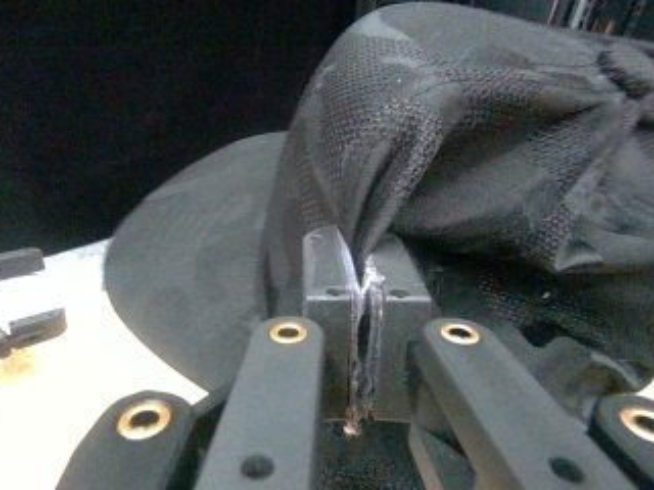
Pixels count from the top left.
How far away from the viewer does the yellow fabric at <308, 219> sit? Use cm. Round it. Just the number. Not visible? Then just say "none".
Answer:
none
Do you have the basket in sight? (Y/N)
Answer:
N
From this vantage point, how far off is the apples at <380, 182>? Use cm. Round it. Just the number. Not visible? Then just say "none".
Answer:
none
